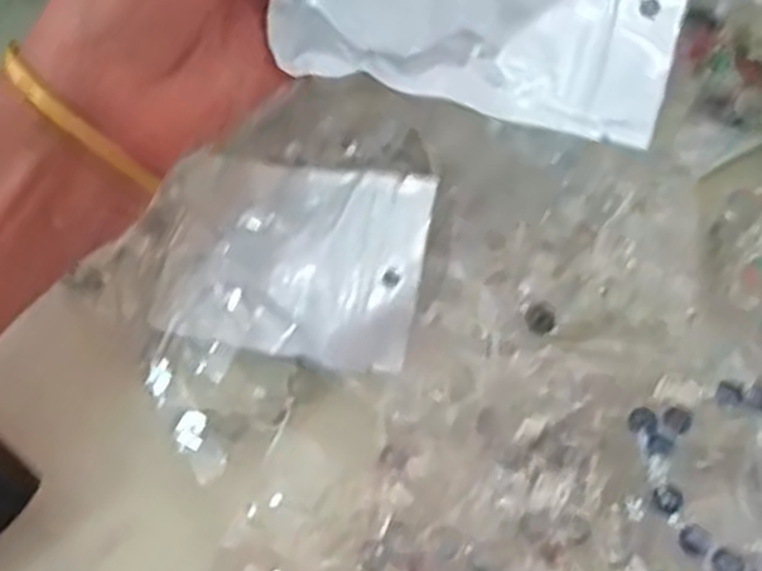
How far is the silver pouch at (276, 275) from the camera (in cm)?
32.8
